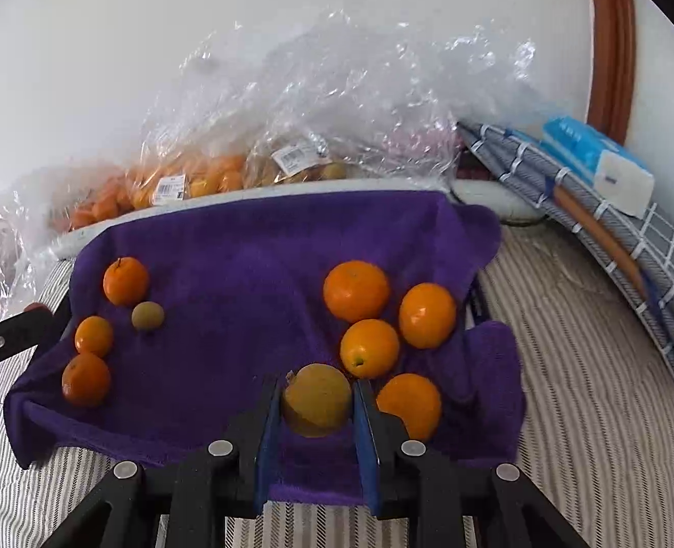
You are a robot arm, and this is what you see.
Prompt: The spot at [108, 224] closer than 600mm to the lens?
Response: Yes

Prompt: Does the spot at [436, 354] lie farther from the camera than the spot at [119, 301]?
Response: No

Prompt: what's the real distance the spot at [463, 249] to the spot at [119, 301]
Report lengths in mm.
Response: 260

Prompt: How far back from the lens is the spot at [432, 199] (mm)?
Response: 234

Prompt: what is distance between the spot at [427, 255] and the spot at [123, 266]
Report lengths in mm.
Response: 236

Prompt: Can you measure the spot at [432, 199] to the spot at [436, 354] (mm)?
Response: 124

